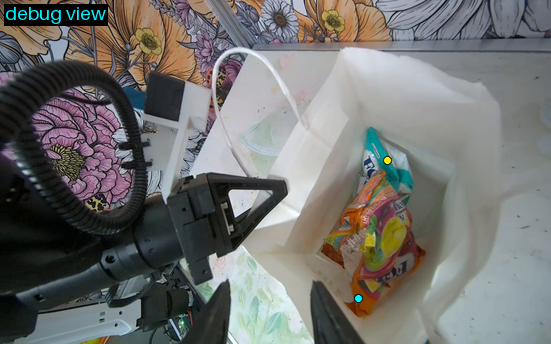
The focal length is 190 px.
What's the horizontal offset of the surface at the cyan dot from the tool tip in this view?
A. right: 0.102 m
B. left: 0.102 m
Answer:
A
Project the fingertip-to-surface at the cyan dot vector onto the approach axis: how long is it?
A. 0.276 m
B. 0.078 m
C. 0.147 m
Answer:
B
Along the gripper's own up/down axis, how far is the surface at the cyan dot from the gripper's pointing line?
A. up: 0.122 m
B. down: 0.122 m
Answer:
B
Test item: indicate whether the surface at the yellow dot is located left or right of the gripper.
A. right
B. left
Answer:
A
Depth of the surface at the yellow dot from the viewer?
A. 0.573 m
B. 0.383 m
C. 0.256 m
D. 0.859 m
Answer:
C
